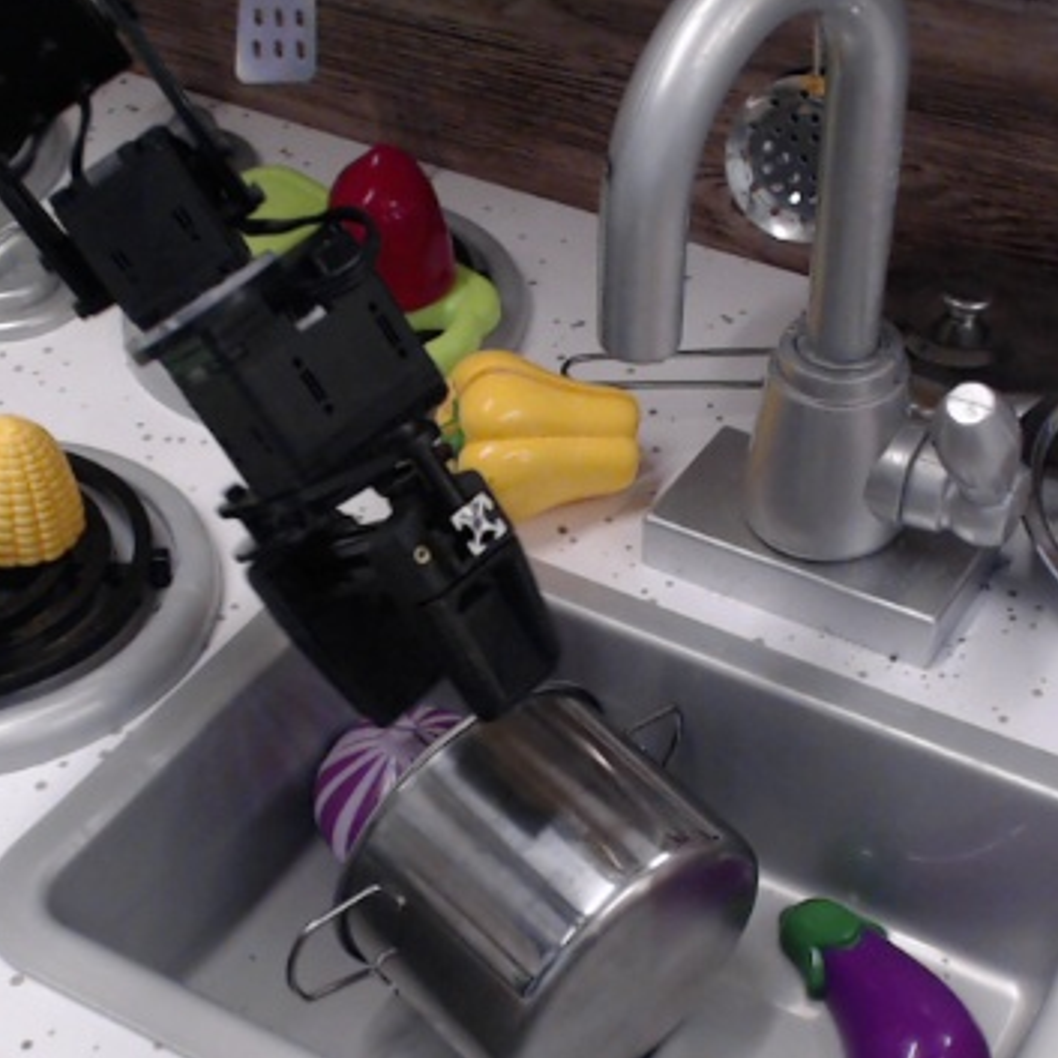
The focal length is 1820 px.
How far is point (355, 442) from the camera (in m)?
0.41
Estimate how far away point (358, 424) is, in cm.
41.3
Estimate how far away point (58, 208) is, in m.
0.38
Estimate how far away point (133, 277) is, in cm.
39.1
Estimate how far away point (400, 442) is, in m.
0.40
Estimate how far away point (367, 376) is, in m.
0.41
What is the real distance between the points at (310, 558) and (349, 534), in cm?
1.9
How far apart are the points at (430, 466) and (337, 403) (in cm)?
3.8
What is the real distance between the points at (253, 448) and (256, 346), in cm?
2.5
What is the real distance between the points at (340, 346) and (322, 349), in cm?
0.5
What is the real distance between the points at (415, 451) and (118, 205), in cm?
8.2
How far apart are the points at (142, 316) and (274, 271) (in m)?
0.03
